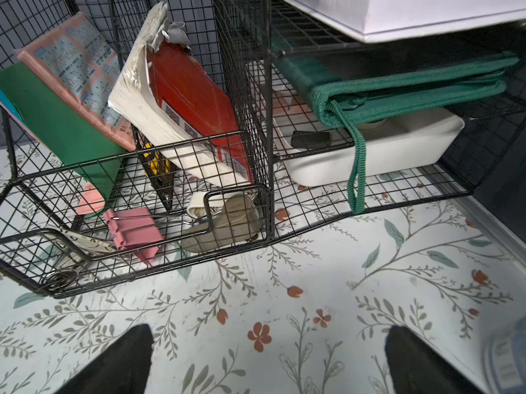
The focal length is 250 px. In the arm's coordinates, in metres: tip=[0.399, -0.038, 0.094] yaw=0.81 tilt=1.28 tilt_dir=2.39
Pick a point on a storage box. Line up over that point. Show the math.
Storage box: at (374, 10)
Going straight down, the gripper lands at: (279, 392)
Offset right in the image ≈ 0.054 m
Offset up in the image ≈ 0.116 m
Image right, in the arm's axes = (cos(yaw), sin(yaw)) = (cos(0.81), sin(0.81)) = (0.689, 0.724)
Image up, in the arm's axes = (-sin(yaw), cos(yaw)) = (-0.724, 0.689)
Move = offset right × image right + offset up × image up = 0.054 × (0.689, 0.724) + 0.116 × (-0.724, 0.689) = (-0.047, 0.119) m
Target = tip + move = (0.399, -0.038) + (-0.047, 0.119) = (0.352, 0.081) m
Length of the move = √((-0.047)² + 0.119²) = 0.128 m
Already lined up (within 0.02 m)? 0.128 ≥ 0.02, so no
